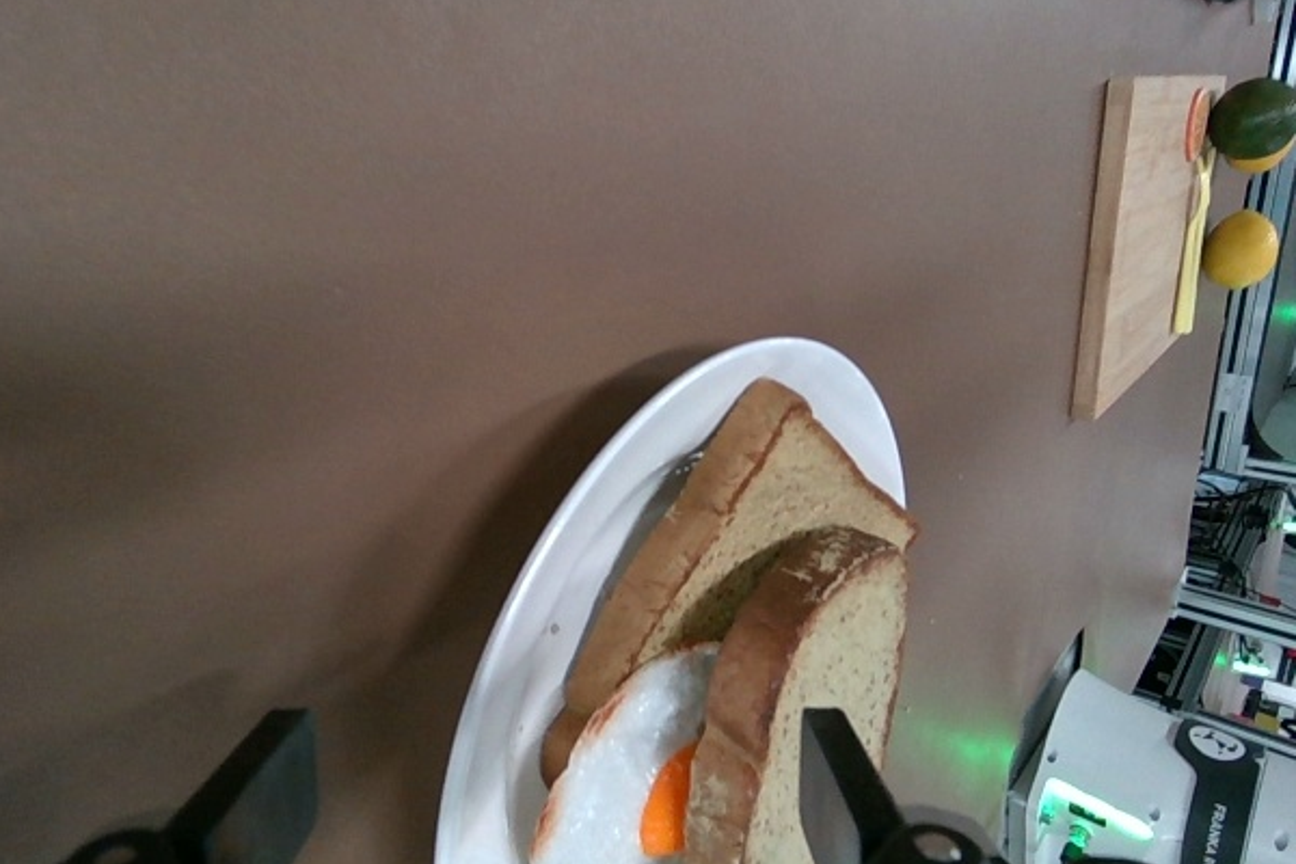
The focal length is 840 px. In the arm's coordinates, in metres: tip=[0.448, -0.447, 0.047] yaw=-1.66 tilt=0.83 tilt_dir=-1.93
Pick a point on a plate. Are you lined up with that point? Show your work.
Plate: at (491, 791)
Going straight down, the gripper lands at: (493, 686)
Gap right in the image: about 0.005 m
Gap up in the image: about -0.037 m
Image right, in the arm's axes = (cos(yaw), sin(yaw)) = (cos(-1.66), sin(-1.66)) = (-0.089, -0.996)
Image up, in the arm's axes = (-sin(yaw), cos(yaw)) = (0.996, -0.089)
Move = gap right * image right + gap up * image up = 0.005 * (-0.089, -0.996) + (-0.037) * (0.996, -0.089) = (-0.037, -0.002) m
Goal = tip + move = (0.448, -0.447) + (-0.037, -0.002) = (0.411, -0.449) m
Length of the move = sqrt((-0.037)^2 + (-0.002)^2) = 0.037 m
Lined up (within 0.02 m)? 0.037 >= 0.02, so no
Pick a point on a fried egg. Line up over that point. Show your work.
Fried egg: at (608, 845)
Going straight down, the gripper lands at: (493, 686)
Gap right in the image: about 0.035 m
Gap up in the image: about -0.068 m
Image right, in the arm's axes = (cos(yaw), sin(yaw)) = (cos(-1.66), sin(-1.66)) = (-0.089, -0.996)
Image up, in the arm's axes = (-sin(yaw), cos(yaw)) = (0.996, -0.089)
Move = gap right * image right + gap up * image up = 0.035 * (-0.089, -0.996) + (-0.068) * (0.996, -0.089) = (-0.071, -0.029) m
Goal = tip + move = (0.448, -0.447) + (-0.071, -0.029) = (0.377, -0.476) m
Length of the move = sqrt((-0.071)^2 + (-0.029)^2) = 0.077 m
Lined up before the move (within 0.02 m)? 0.077 >= 0.02, so no
